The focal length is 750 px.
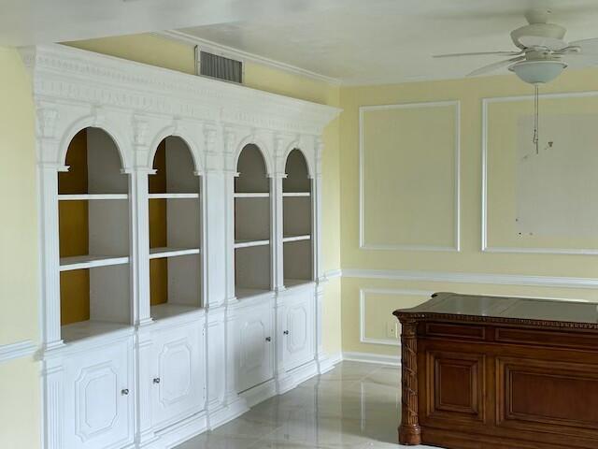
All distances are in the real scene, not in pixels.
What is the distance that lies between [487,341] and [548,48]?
5.73 ft

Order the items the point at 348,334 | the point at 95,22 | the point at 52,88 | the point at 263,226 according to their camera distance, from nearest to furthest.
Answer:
the point at 95,22, the point at 52,88, the point at 263,226, the point at 348,334

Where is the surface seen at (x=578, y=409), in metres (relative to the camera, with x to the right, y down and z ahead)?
(1.62, 1.07, 4.34)

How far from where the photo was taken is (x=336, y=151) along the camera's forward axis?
7.11 m

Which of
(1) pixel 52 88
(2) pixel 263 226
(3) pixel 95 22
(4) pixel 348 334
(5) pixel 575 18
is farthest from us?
(4) pixel 348 334

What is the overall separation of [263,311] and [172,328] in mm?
1182

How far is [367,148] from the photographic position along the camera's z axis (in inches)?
277

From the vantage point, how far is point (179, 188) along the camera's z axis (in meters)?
5.36

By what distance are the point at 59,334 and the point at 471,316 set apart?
239 cm

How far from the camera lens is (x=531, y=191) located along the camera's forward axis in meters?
6.38

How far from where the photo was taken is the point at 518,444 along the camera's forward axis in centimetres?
448

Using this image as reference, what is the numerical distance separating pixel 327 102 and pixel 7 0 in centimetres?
436

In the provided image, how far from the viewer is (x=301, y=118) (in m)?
6.30

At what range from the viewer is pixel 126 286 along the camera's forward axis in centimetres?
453

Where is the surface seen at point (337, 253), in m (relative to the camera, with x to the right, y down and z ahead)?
(0.37, 0.28, 7.18)

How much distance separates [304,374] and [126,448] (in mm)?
2314

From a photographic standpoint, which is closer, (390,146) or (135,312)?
(135,312)

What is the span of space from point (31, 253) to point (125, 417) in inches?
47.3

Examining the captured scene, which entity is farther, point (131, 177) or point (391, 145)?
point (391, 145)

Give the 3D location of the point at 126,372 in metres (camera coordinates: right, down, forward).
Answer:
(-1.02, 0.88, 4.43)

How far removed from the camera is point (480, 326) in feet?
14.9

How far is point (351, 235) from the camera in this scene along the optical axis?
718cm

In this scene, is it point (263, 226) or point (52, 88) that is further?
point (263, 226)
